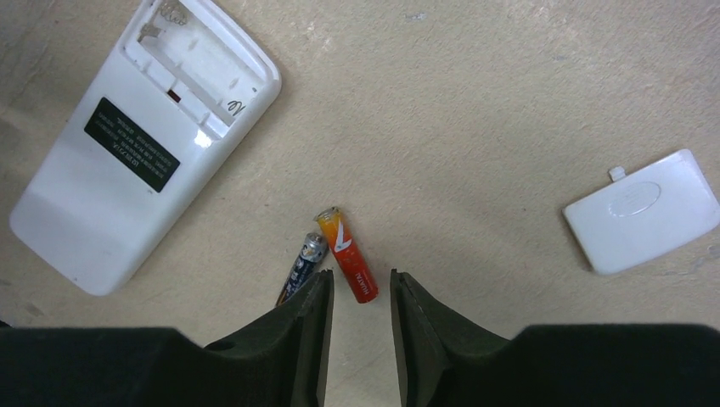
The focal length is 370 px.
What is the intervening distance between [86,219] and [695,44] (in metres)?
0.241

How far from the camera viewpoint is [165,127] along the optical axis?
137 millimetres

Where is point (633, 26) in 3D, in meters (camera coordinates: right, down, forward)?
(0.094, -0.064, 0.128)

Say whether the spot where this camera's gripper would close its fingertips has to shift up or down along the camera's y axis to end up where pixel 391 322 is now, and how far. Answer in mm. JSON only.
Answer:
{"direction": "down", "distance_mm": 26}

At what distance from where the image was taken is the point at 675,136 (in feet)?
0.448

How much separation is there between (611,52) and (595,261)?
0.079 meters

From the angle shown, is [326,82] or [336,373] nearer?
[326,82]

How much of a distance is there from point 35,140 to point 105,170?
0.052m

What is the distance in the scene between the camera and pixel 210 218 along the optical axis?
0.165m

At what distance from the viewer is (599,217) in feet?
0.470

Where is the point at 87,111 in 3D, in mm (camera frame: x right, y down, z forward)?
(-106, -37, 138)

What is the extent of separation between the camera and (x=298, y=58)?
142 mm

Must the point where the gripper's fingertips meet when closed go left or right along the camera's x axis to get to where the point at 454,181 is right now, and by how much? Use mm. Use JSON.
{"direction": "right", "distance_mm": 37}

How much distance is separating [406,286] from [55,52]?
17.1cm

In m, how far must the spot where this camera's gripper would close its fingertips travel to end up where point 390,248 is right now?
0.019

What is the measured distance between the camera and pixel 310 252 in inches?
6.06

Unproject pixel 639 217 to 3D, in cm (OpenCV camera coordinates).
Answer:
(10.6, 0.3, 14.1)

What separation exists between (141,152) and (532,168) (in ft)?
0.499

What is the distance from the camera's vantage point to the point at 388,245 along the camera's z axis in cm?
16.0

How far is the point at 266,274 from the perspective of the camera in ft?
0.556

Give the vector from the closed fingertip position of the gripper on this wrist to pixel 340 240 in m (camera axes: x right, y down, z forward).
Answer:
(-0.009, -0.013, 0.003)

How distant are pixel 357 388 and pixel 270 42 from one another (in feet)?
0.532

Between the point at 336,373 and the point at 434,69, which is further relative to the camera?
the point at 336,373

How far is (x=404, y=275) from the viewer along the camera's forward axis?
13.5 cm

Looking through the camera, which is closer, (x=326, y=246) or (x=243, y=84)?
(x=243, y=84)
